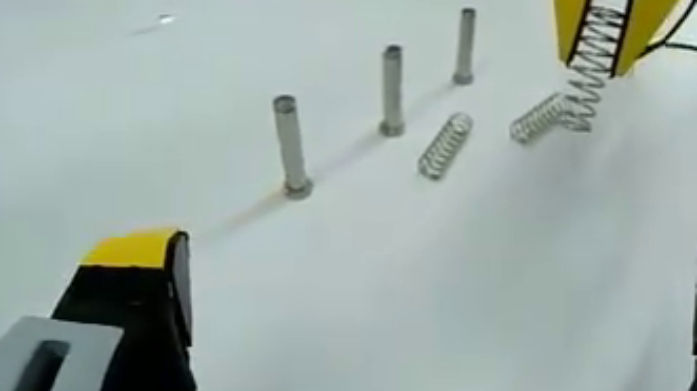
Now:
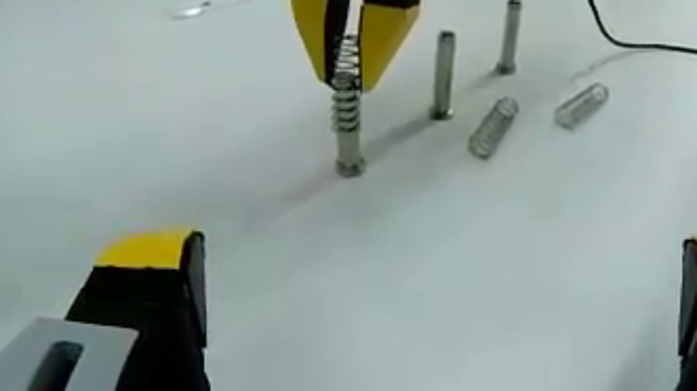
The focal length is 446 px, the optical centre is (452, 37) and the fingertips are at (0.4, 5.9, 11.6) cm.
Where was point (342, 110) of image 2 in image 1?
[284, 132]
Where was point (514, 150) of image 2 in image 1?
[468, 167]
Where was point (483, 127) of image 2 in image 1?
[434, 145]
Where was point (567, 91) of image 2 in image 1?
[526, 102]
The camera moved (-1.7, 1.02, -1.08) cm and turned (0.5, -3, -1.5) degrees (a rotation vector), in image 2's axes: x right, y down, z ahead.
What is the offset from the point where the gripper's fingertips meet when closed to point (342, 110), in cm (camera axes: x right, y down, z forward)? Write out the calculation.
Match in image 1: (284, 132)
Lens distortion: too large to triangulate
Depth ≈ 21.2 cm
Right of the camera ≈ -5.4 cm
Down from the camera ≈ 3.6 cm
From the fingertips = (right, down, depth) - fingertips = (-5.4, 3.6, 21.2) - (0.4, 5.9, 11.6) = (-5.8, -2.3, 9.6) cm
Would the fingertips close on that exact spot? no
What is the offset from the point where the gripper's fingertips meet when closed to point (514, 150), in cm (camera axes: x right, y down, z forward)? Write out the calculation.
Match in image 1: (468, 167)
Lens distortion: too large to triangulate
Depth ≈ 26.4 cm
Right of the camera ≈ 3.8 cm
Down from the camera ≈ 6.9 cm
From the fingertips = (right, down, depth) - fingertips = (3.8, 6.9, 26.4) - (0.4, 5.9, 11.6) = (3.4, 1.0, 14.8) cm
Would the fingertips close on that exact spot? no
